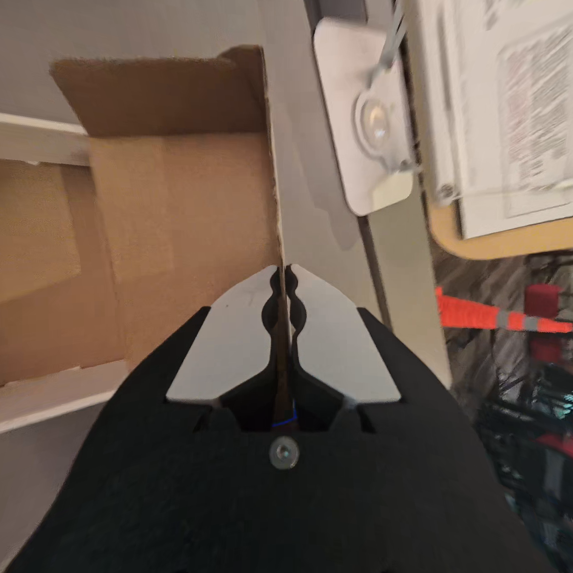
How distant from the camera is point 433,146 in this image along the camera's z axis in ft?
0.667

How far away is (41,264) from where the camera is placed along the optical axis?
16.6 centimetres

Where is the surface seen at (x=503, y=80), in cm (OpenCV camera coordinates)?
(16.5, -15.7, 18.3)

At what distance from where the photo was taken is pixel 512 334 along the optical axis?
10.140 feet

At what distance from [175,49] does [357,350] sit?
0.278m

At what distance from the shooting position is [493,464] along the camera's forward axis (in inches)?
102.31

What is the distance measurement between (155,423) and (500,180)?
0.949ft

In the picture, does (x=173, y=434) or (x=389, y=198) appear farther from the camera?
(x=389, y=198)

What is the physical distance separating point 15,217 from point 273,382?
0.205m

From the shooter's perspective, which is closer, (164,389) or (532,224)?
(164,389)

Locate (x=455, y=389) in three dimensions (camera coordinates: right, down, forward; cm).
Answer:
(156.7, 95.5, 223.3)

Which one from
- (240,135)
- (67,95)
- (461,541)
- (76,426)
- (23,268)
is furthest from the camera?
(76,426)

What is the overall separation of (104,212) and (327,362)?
5.83 inches

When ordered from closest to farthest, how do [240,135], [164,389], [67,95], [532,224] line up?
[164,389] → [67,95] → [240,135] → [532,224]

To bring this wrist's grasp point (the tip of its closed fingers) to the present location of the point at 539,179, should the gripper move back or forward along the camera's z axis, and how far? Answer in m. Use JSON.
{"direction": "forward", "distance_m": 0.055}

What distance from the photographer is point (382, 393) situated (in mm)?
65

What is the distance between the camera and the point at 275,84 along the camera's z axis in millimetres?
256

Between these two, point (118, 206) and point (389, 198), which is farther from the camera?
point (389, 198)

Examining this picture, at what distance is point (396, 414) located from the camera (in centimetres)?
6.0

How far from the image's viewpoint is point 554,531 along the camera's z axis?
208.4 cm

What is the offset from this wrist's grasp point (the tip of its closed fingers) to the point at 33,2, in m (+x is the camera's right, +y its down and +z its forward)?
(-0.162, -0.173, 0.012)

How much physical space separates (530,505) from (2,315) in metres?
3.624

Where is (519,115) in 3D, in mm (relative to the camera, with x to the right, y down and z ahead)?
(182, -133, 187)

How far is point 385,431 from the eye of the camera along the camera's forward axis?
56mm

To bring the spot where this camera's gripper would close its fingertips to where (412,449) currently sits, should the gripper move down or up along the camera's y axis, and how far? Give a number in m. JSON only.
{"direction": "down", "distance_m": 0.046}

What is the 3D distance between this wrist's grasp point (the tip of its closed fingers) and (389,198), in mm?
311

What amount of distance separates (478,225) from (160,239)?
26.8 centimetres
